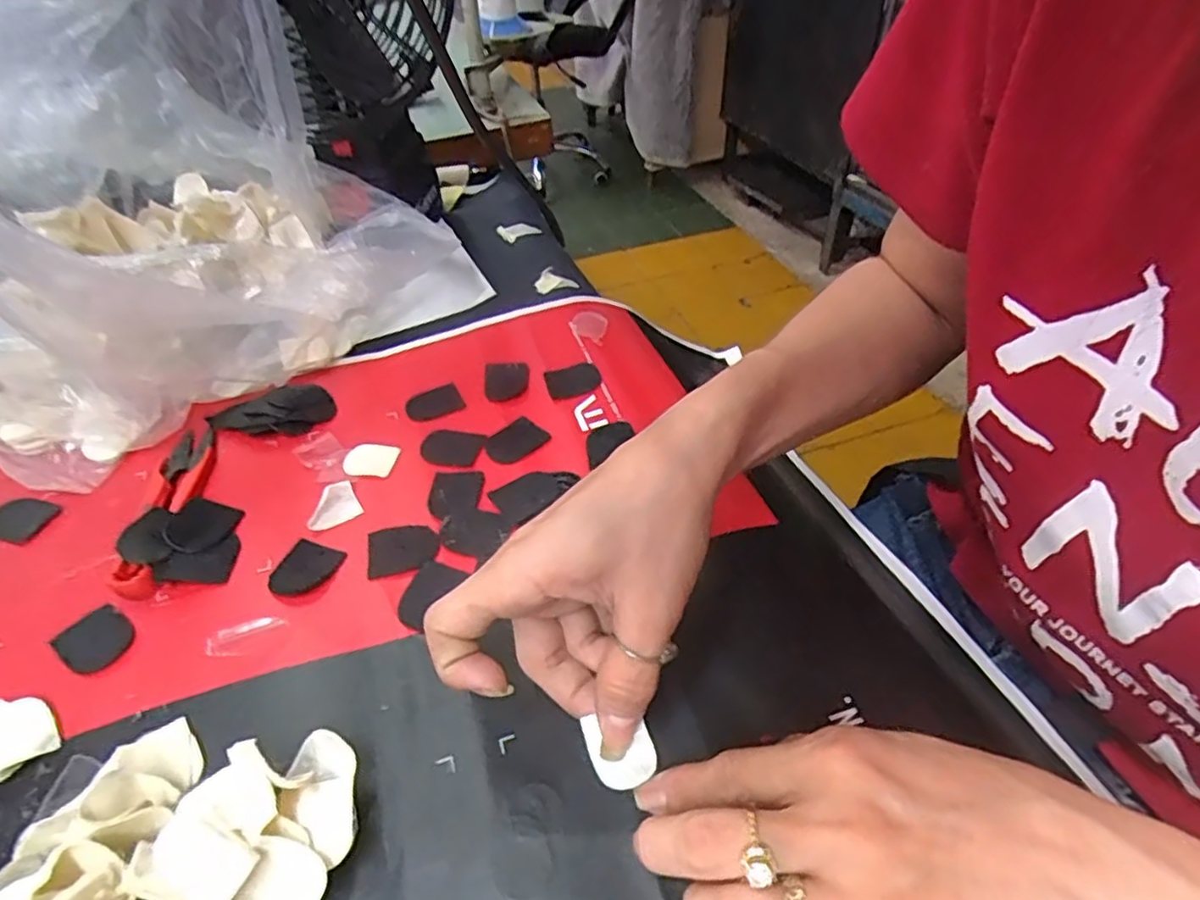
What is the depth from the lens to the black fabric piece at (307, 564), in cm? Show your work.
Edge pixels: (327, 546), (282, 597)
Actual size parallel to the image plane ≈ 3.3 cm
Size in pixels = sqrt((327 - 282)^2 + (597 - 546)^2) = 68 px
Focal length ≈ 670 px
Distance = focal length * actual size / size in pixels = 670 * 3.3 / 68 = 32.5 cm
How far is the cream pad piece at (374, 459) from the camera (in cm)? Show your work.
Edge pixels: (343, 459), (396, 461)
Actual size parallel to the image plane ≈ 3.1 cm
Size in pixels = sqrt((396 - 343)^2 + (461 - 459)^2) = 53 px
Distance = focal length * actual size / size in pixels = 670 * 3.1 / 53 = 39.2 cm
